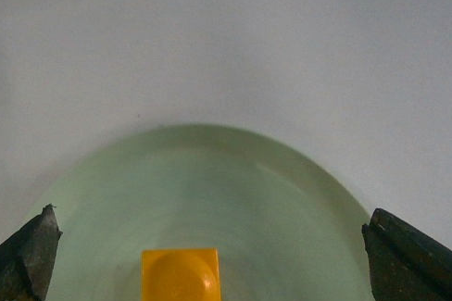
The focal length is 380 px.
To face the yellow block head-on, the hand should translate 6 millimeters left and 46 millimeters down.
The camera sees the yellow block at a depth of 134 millimeters.
